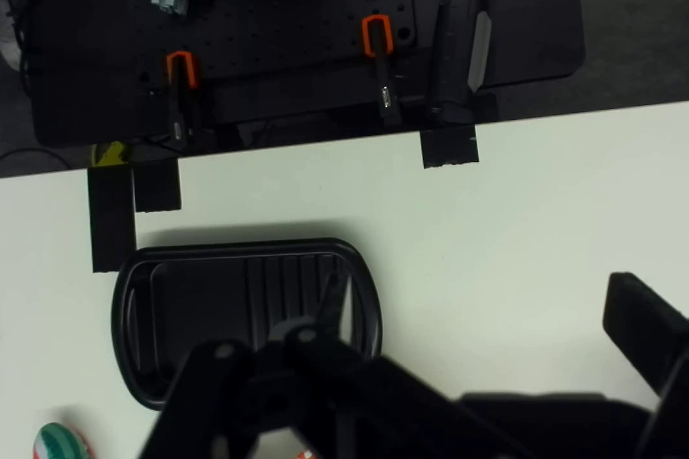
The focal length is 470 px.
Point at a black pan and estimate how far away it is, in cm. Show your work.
Pixel: (246, 249)
Opposite edges: (112, 338), (371, 274)
Apparent size = sqrt((371 - 112)**2 + (338 - 274)**2) = 267 px
Physical size ~ 25.8 cm
Distance = focal length * physical size / apparent size = 470 * 25.8 / 267 = 45.4 cm
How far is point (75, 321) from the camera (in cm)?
49.6
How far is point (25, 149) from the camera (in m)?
1.563
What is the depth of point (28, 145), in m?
1.587
